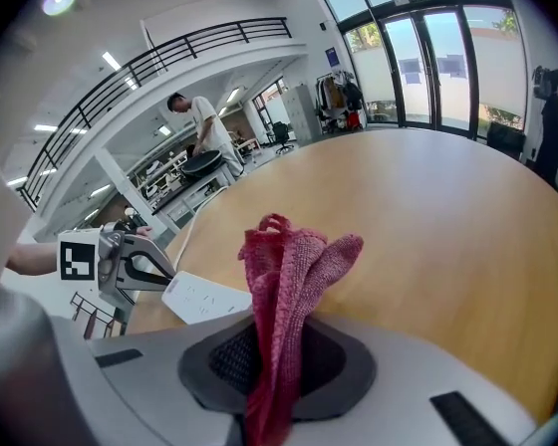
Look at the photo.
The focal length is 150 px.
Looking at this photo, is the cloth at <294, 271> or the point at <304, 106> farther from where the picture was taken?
point at <304, 106>
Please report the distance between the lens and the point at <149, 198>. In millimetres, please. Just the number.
2971
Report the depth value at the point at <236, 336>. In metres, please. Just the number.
0.061
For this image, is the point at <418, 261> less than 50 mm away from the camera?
no
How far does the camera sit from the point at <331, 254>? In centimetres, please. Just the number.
9.6
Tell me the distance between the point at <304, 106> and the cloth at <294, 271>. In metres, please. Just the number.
4.799
